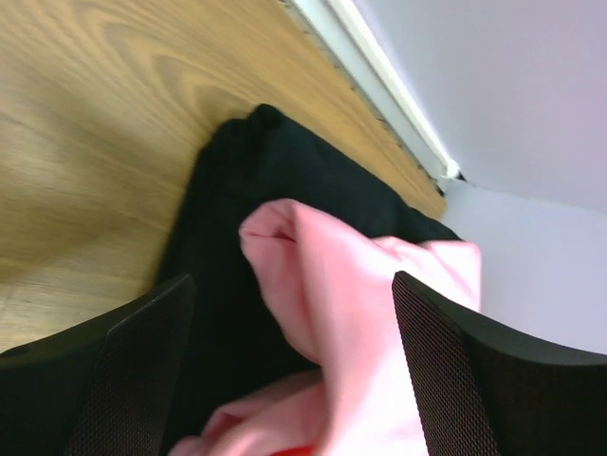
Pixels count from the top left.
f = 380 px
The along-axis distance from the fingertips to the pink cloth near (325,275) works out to 1.2 cm.
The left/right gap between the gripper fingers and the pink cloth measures 1.4 cm right.
